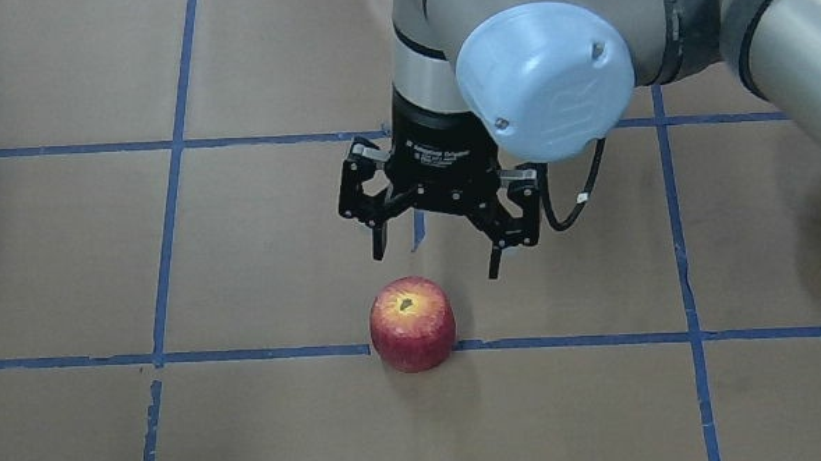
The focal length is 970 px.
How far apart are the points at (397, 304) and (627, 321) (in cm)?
21.6
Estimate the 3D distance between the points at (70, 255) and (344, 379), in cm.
30.6
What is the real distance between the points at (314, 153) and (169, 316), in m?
0.224
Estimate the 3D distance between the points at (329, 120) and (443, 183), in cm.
37.1
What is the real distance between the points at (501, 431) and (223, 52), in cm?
51.8
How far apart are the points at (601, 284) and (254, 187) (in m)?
0.353
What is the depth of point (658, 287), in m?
0.899
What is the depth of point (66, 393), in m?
0.889
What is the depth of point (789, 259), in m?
0.903
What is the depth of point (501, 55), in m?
0.459
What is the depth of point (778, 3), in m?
0.445
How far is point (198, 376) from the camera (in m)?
0.888
